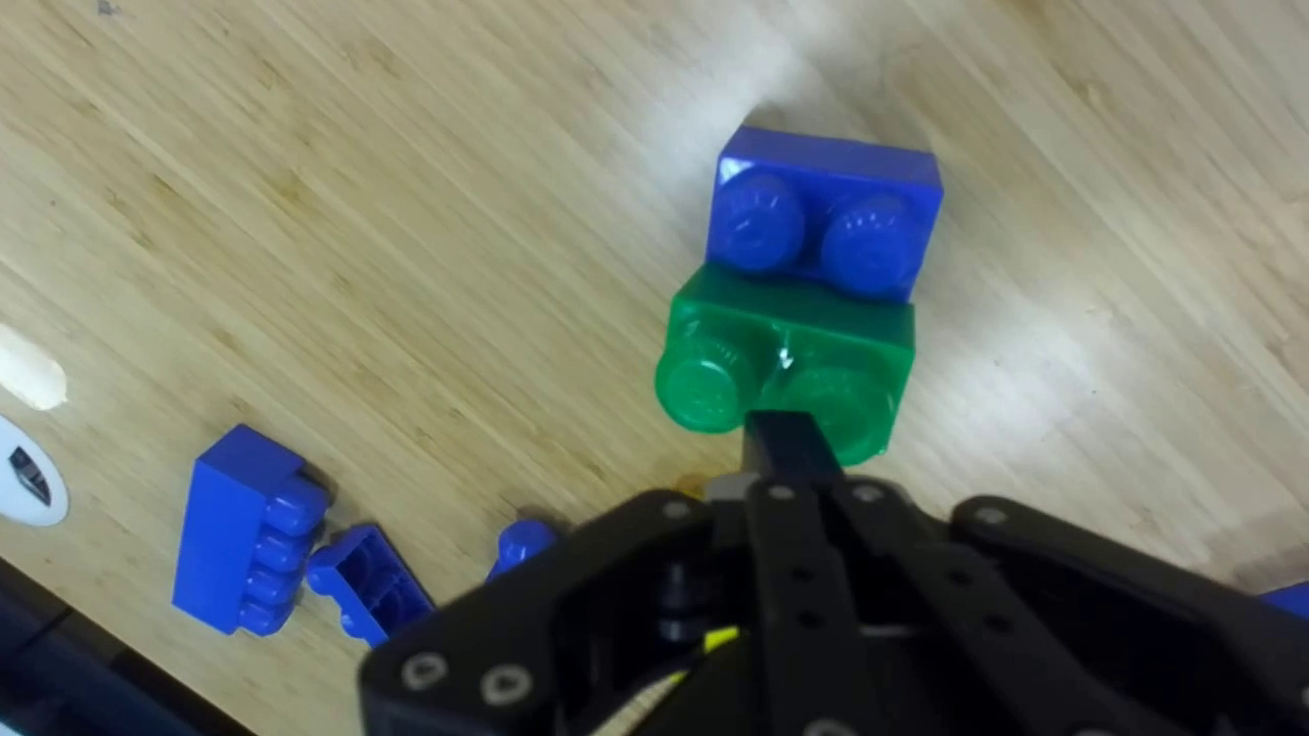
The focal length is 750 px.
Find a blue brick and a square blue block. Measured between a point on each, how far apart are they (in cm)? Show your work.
Blue brick: at (257, 509), depth ≈ 35.8 cm
Square blue block: at (824, 208), depth ≈ 20.9 cm
Difference across the image ≈ 26.2 cm
Depth difference = 35.8 - 20.9 = 14.9 cm
Total distance = √(difference across the image² + depth difference²) = √(26.2² + 14.9²) = 30.1 cm
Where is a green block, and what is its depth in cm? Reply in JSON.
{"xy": [774, 346], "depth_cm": 19.7}
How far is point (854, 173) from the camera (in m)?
0.207
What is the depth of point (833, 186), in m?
0.206
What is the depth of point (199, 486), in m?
0.360
